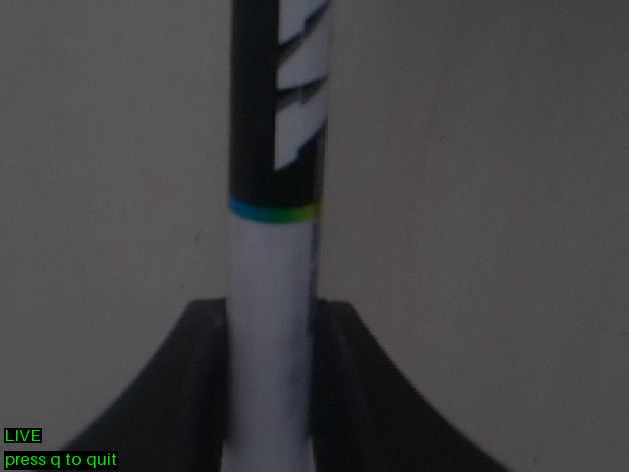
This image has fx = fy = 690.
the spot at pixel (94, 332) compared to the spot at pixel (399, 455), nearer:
the spot at pixel (399, 455)
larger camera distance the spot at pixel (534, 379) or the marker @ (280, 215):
the spot at pixel (534, 379)
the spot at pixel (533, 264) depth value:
17.5 cm
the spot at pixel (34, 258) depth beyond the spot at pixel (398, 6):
4.0 cm
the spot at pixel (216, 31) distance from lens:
14.8 cm
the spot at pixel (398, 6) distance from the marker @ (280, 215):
7.1 cm
